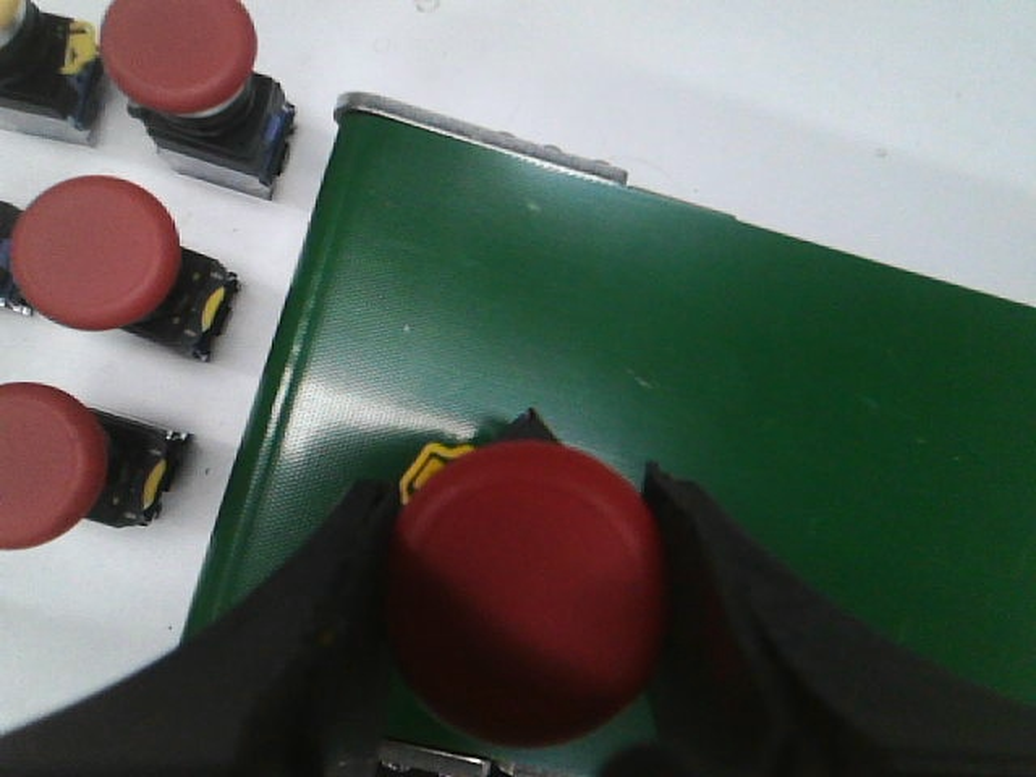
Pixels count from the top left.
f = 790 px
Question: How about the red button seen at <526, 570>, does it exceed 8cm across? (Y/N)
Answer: N

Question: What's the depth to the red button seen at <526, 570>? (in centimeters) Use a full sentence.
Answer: The red button seen at <526, 570> lies at roughly 10.4cm from the camera.

